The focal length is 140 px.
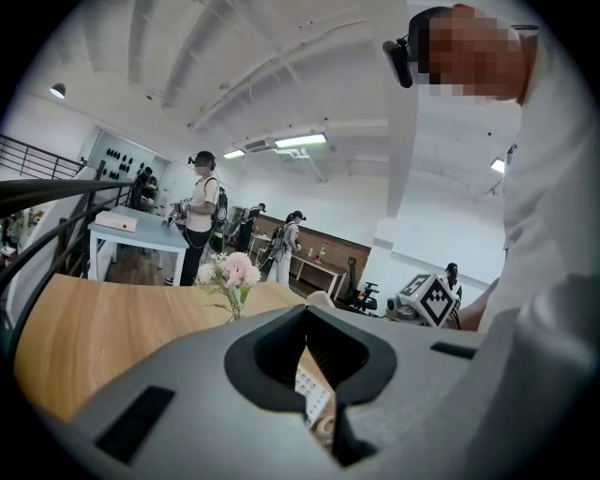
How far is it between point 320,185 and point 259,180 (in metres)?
2.490

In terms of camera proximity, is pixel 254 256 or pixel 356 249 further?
pixel 254 256

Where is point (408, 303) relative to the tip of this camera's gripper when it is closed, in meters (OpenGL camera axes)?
(0.160, -0.051, -0.071)

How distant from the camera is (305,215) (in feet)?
12.701

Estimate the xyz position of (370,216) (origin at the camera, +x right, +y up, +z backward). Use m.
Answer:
(1.577, 0.487, -3.045)

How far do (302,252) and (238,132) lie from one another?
399.8 cm

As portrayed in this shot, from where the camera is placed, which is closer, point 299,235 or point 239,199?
point 299,235

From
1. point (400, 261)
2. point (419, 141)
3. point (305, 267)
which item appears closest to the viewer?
point (419, 141)

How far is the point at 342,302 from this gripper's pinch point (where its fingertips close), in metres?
3.364

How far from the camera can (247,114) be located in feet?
8.721

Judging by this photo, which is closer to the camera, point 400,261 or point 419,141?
point 419,141

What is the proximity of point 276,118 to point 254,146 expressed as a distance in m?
0.824

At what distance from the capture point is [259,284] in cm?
89.4

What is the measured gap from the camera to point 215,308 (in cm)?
47.9

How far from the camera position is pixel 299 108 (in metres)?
2.166

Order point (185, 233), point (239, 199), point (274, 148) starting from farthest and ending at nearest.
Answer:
point (239, 199)
point (274, 148)
point (185, 233)

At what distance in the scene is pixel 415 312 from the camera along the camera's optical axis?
16.4 centimetres

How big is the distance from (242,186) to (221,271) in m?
5.984

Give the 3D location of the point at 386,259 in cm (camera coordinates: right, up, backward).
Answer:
(173.2, -45.0, -263.0)

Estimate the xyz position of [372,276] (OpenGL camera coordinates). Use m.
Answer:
(1.460, -0.804, -2.698)

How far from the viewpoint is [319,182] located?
3.793 m

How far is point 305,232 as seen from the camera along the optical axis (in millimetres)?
3837

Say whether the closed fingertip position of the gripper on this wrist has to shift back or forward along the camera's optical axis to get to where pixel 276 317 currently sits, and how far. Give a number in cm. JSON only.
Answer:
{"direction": "back", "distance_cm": 2.7}

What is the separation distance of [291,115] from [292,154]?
0.830 metres

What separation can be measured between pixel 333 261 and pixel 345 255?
12.90 inches

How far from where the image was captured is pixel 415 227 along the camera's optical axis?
2.429m

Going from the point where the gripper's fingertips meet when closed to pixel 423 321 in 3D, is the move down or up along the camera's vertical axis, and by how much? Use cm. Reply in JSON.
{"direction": "down", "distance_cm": 6.6}
